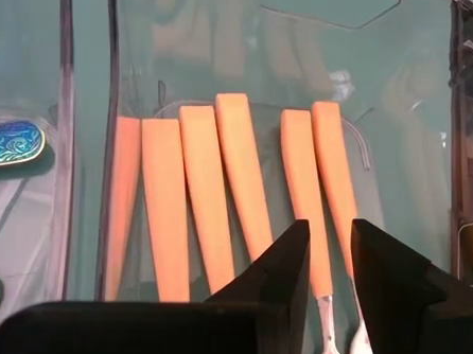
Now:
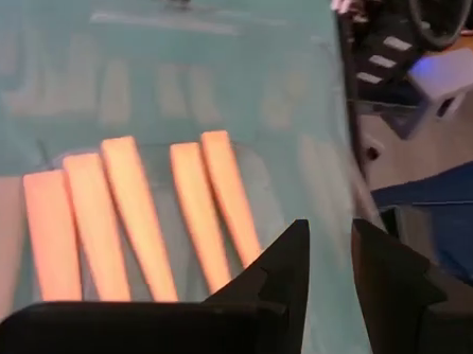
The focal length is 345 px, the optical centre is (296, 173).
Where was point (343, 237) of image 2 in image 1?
[438, 236]
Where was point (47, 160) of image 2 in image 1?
[162, 104]
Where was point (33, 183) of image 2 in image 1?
[151, 128]
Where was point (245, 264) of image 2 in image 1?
[346, 248]
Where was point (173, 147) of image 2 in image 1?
[286, 112]
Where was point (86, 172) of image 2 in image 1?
[206, 124]
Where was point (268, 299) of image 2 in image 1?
on the gripper
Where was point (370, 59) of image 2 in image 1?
[463, 45]
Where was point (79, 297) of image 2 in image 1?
[191, 254]
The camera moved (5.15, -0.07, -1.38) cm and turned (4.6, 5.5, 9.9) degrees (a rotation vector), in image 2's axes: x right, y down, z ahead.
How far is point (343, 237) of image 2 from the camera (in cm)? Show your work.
In image 1: (438, 236)
Lens distortion: small
Corrected for the turn = (438, 236) rotated by (-4.6, -5.5, -9.9) degrees = (413, 240)
Disparity in x = 413 - 343 = 70 px
Pixels from centre = 413 - 296 = 117 px
Depth = (focal length * move right - pixels from centre * move ahead) / disparity = (345 * 5.15 - 117 * (-1.38)) / 70 = (1776.75 - (-161.46)) / 70 = 1938.21 / 70 = 27.7 cm
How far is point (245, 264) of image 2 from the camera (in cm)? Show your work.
In image 1: (346, 248)
Lens distortion: small
Corrected for the turn = (346, 248) rotated by (-4.6, -5.5, -9.9) degrees = (328, 269)
Disparity in x = 328 - 245 = 83 px
Pixels from centre = 328 - 296 = 32 px
Depth = (focal length * move right - pixels from centre * move ahead) / disparity = (345 * 5.15 - 32 * (-1.38)) / 83 = (1776.75 - (-44.16)) / 83 = 1820.91 / 83 = 21.9 cm
